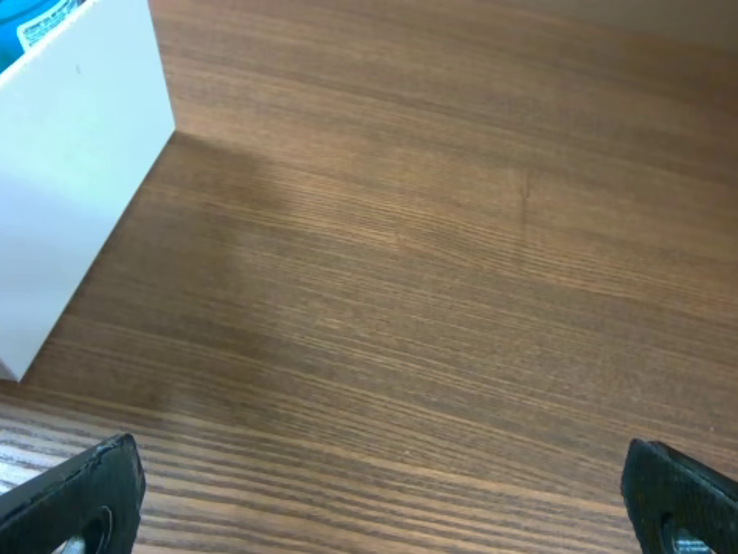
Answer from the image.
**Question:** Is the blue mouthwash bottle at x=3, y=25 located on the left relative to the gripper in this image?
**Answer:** yep

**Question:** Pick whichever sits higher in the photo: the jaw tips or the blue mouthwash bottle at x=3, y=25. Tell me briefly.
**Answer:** The blue mouthwash bottle at x=3, y=25 is higher in the photo.

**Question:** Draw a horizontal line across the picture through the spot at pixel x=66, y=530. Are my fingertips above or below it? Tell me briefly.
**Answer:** In the picture, the fingertips are above the spot at pixel x=66, y=530.

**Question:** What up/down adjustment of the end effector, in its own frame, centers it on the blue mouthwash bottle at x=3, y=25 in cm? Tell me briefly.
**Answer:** About 8.1 centimetres up.

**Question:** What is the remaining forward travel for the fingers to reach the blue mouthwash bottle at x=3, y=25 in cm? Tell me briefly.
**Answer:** Approx. 16.9 centimetres.

